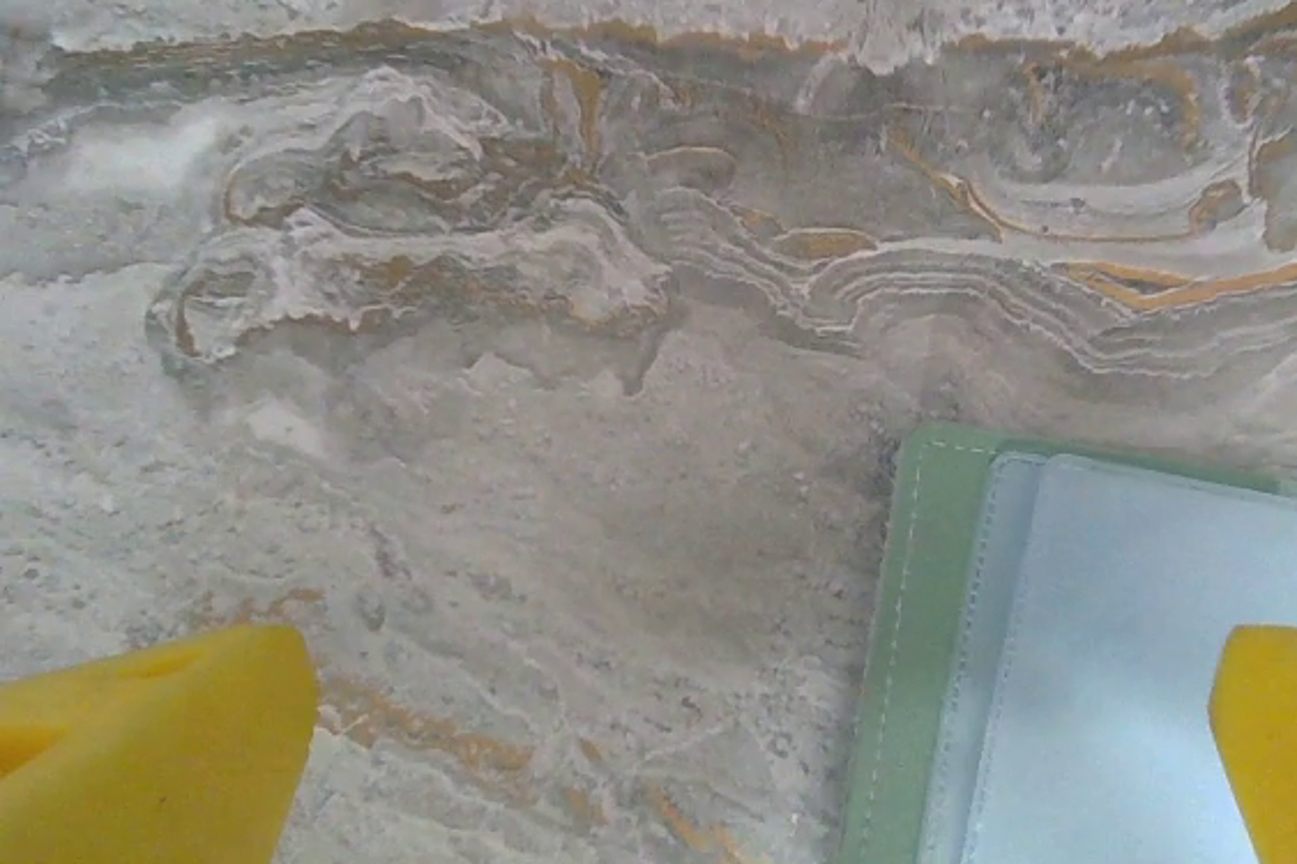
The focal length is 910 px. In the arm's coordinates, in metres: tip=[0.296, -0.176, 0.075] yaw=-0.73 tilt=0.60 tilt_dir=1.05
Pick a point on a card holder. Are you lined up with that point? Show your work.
Card holder: at (1153, 669)
Where the gripper would land if lowered vertically: (810, 593)
Error right in the image ≈ 0.055 m
Error up in the image ≈ -0.011 m
Image right, in the arm's axes = (cos(yaw), sin(yaw)) = (cos(-0.73), sin(-0.73)) = (0.745, -0.667)
Image up, in the arm's axes = (-sin(yaw), cos(yaw)) = (0.667, 0.745)
Move = error right · image right + error up · image up = 0.055 · (0.745, -0.667) + (-0.011) · (0.667, 0.745) = (0.034, -0.045) m
Goal = tip + move = (0.296, -0.176) + (0.034, -0.045) = (0.330, -0.221) m
Length of the move = √(0.034² + (-0.045)²) = 0.056 m
Lined up (within 0.02 m)? 0.056 ≥ 0.02, so no
